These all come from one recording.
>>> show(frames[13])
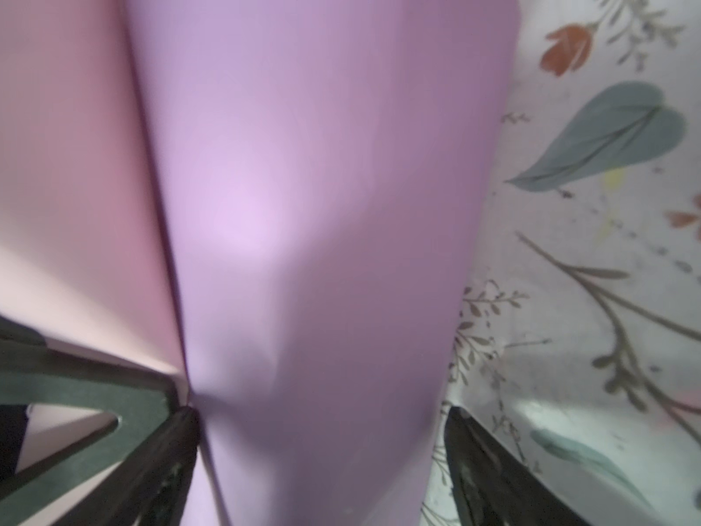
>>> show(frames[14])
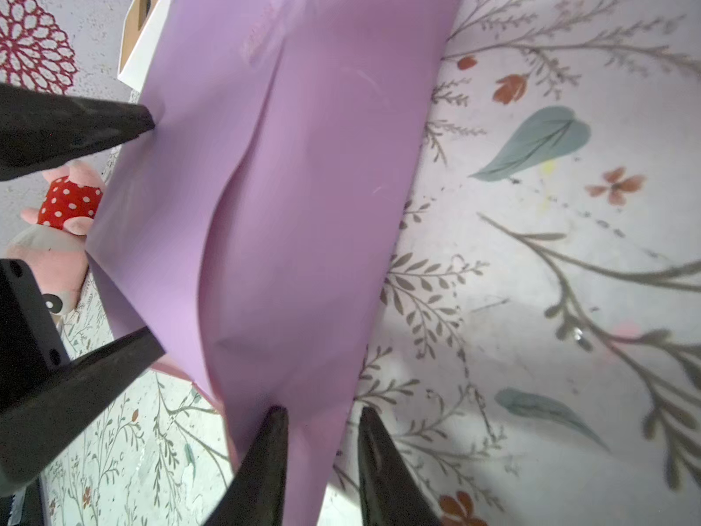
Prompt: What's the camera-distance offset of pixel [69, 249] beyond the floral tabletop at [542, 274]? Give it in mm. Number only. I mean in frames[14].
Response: 278

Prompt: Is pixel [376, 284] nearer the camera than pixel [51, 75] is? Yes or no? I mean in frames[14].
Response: Yes.

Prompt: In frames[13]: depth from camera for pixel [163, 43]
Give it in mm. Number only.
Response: 56

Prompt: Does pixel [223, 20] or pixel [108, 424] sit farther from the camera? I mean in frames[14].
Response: pixel [108, 424]

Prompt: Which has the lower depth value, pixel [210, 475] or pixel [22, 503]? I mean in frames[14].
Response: pixel [210, 475]

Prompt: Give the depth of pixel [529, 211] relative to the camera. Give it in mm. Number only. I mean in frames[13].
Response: 93

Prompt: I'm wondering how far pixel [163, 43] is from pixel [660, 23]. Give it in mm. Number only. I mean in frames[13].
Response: 110

